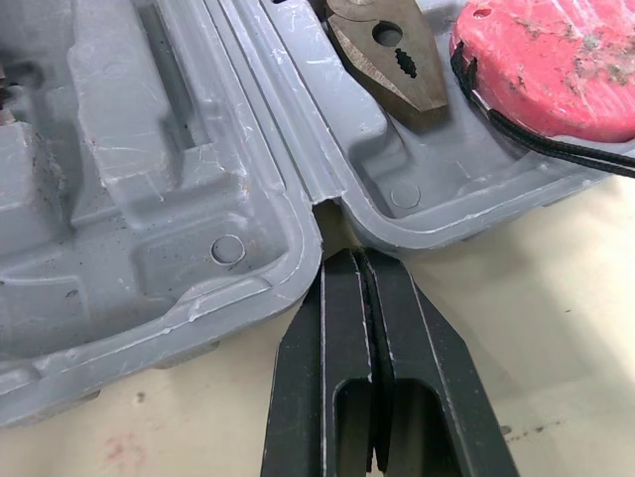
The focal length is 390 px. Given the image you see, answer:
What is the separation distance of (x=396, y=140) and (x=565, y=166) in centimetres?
4.1

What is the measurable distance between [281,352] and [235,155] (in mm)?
53

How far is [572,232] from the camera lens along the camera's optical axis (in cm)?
10.6

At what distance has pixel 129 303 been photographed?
8.8 centimetres

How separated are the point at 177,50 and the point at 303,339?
0.089 meters

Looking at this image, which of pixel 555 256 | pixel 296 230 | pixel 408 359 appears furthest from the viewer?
pixel 555 256

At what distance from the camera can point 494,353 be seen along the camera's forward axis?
0.094 metres

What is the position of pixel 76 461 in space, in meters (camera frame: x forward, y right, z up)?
(0.081, -0.051, -0.047)

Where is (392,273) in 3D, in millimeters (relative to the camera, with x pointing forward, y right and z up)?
(83, 16, -7)

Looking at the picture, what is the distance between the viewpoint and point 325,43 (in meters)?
0.107

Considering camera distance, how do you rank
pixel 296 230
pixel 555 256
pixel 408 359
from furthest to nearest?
pixel 555 256 > pixel 296 230 > pixel 408 359

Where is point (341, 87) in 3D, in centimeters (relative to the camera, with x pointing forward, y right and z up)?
(10.3, 0.6, 4.0)

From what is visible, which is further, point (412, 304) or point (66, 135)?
point (66, 135)

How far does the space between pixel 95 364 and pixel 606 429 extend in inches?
4.37

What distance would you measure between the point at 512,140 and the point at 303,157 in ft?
0.187

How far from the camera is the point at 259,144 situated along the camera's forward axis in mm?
93

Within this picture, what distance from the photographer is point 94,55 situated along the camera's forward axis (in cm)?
10.3

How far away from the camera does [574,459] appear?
0.086 m

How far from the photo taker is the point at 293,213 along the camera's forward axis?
85 millimetres

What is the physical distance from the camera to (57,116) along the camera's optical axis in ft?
0.331

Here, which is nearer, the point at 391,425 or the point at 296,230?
the point at 391,425

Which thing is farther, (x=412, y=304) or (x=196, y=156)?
(x=196, y=156)

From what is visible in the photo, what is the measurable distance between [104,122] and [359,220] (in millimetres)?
68
